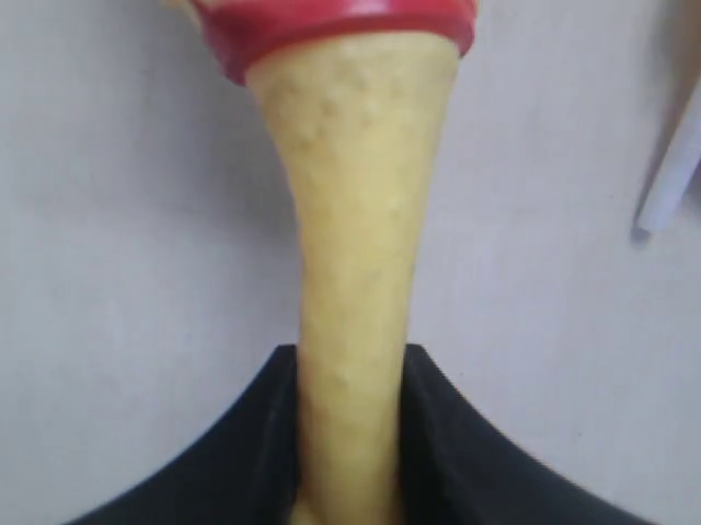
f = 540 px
depth reading for pixel <43, 371> - 21.2 cm
d(pixel <496, 260>, pixel <102, 418>) - 17.7 cm
range to pixel <98, 191> - 19.4 cm
direct distance pixel <61, 280>–pixel <634, 330> - 25.1 cm
pixel <121, 184> depth - 19.4 cm
pixel <496, 260> depth (from camera) - 23.4 cm
pixel <43, 371>–pixel <121, 184> distance - 8.2 cm
